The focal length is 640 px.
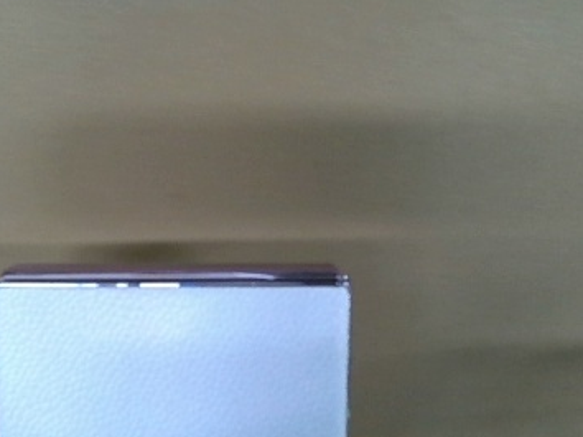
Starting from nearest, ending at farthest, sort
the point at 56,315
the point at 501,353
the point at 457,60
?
the point at 56,315 → the point at 457,60 → the point at 501,353

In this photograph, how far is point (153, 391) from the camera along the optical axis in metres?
0.128

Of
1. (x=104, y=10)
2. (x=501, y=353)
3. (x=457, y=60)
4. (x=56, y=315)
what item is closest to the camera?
(x=56, y=315)

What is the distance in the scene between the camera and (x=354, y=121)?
0.645 ft

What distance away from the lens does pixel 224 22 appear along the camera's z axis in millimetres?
183

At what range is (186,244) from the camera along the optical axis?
0.632 feet

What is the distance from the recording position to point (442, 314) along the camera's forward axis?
8.46 inches

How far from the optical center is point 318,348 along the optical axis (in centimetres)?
13.2

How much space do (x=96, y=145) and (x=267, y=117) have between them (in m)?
0.051

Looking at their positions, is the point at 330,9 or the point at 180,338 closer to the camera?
the point at 180,338

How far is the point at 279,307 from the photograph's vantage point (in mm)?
131

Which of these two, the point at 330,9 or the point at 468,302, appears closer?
the point at 330,9

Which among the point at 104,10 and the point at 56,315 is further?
the point at 104,10

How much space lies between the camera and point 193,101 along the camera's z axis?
18.5 centimetres

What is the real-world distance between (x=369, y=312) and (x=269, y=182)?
2.15 inches

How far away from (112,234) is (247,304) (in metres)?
0.073

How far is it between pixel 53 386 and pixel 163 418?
24 millimetres

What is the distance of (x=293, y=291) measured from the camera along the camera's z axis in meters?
0.131

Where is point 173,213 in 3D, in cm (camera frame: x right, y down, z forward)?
(-3.6, -0.1, 19.0)

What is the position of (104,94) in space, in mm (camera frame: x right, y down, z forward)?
(-53, -35, 179)

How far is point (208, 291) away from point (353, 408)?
0.346 ft

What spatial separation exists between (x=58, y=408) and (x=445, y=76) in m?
0.145

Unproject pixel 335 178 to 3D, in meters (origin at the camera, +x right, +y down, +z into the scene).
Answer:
(0.013, -0.012, 0.199)
